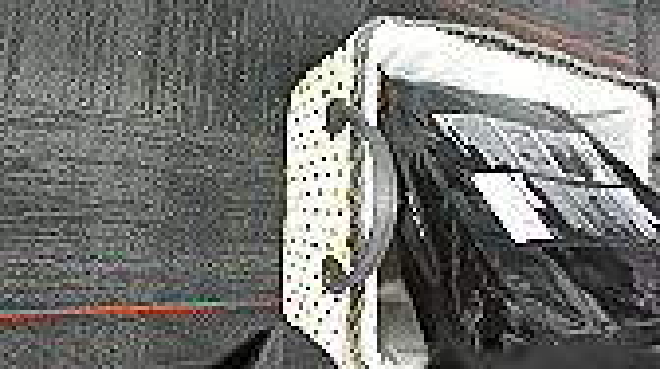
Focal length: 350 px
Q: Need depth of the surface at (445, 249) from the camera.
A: 25.1 cm
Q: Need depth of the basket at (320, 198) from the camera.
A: 32.1 cm
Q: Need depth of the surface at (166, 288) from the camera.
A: 35.9 cm
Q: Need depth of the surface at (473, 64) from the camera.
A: 33.3 cm
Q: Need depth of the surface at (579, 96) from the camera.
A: 40.4 cm
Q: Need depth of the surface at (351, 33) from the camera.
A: 45.8 cm
